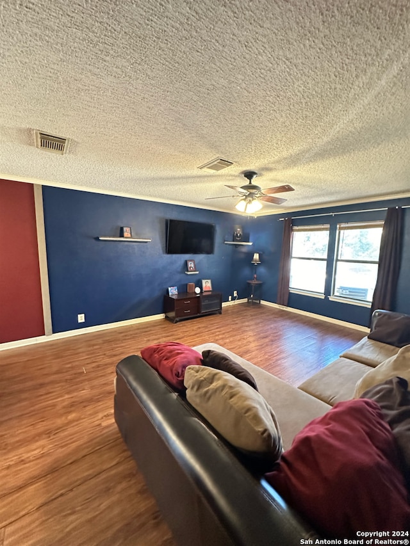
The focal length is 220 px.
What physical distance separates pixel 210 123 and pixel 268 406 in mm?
1830

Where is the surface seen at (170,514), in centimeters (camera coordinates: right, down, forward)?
(-16, 114, 104)

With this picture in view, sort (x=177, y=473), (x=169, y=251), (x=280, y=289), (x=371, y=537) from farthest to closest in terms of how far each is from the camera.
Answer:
(x=280, y=289), (x=169, y=251), (x=177, y=473), (x=371, y=537)

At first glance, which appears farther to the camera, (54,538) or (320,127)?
(320,127)

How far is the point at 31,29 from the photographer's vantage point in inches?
37.0

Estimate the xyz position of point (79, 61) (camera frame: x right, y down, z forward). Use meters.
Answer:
(-0.62, -1.04, 1.10)

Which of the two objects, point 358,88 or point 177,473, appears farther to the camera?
point 358,88

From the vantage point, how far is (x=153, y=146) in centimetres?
200

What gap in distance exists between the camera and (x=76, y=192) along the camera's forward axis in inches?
135

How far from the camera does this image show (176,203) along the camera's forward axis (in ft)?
14.6

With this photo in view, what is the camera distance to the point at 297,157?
7.29ft

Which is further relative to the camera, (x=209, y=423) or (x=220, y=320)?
(x=220, y=320)

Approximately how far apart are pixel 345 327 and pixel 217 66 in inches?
181

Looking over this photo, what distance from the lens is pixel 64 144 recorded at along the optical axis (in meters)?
1.98

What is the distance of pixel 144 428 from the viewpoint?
121 cm

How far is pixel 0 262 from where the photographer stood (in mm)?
2965

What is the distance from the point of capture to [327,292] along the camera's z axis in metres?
4.61

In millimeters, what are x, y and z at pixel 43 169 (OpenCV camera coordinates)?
(-1919, -1231, 2639)

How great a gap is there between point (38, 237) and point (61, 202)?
0.60 metres

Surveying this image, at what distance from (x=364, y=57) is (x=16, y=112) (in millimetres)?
2089

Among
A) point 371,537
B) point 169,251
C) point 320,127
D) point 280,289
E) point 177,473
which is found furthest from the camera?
point 280,289

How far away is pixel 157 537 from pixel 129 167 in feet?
9.83

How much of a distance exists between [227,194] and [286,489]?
376 centimetres
